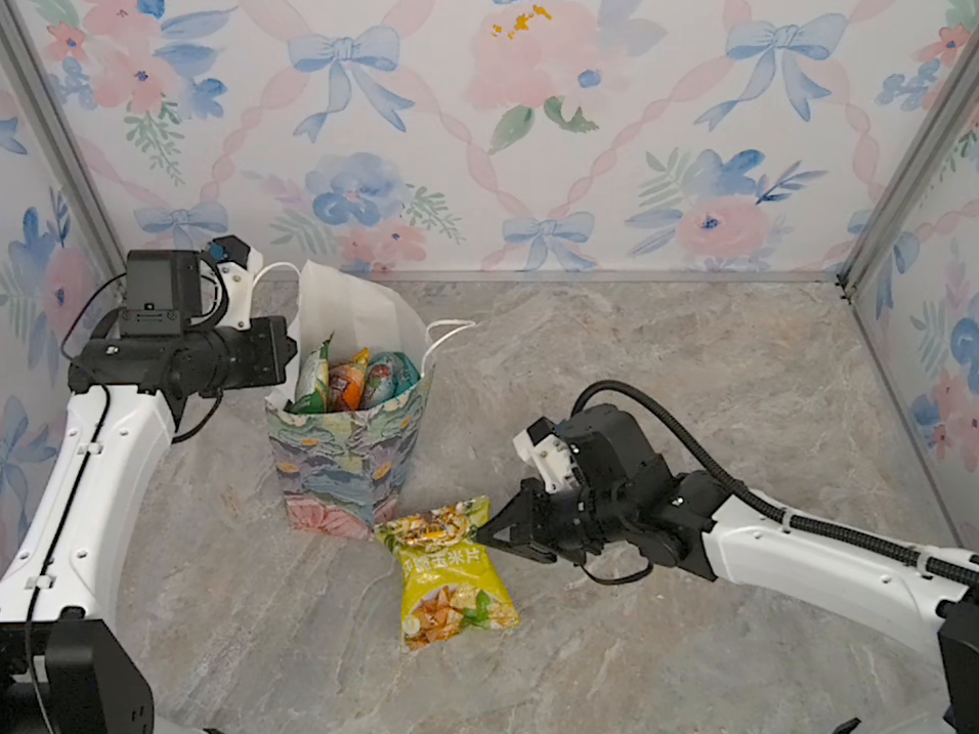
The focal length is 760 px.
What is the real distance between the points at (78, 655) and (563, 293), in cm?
93.2
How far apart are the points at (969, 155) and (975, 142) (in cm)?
1.7
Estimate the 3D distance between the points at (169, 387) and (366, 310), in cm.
34.4
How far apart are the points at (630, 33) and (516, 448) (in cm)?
54.9
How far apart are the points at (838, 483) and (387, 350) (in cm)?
61.1
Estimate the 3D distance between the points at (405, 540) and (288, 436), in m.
0.167
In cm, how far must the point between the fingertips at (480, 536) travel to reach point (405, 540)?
8.1
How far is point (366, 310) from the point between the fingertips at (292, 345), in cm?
10.1
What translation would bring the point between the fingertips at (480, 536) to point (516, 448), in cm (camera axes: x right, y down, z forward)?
3.8, -9.5, -0.6
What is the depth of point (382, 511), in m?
0.914
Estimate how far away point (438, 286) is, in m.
1.218
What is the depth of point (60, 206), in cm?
109.8
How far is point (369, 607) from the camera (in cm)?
89.1
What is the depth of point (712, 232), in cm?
121.0
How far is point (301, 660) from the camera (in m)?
0.854
